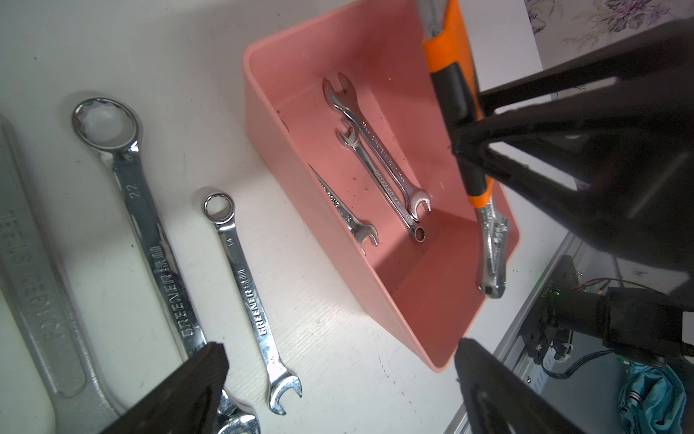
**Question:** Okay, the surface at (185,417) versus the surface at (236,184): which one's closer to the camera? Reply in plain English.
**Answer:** The surface at (185,417) sits closer.

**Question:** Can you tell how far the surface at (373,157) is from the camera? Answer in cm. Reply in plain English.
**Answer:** Depth: 25.7 centimetres.

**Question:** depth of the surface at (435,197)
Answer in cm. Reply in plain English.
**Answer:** I'd say 27.9 centimetres.

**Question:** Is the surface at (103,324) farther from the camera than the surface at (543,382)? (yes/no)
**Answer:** No.

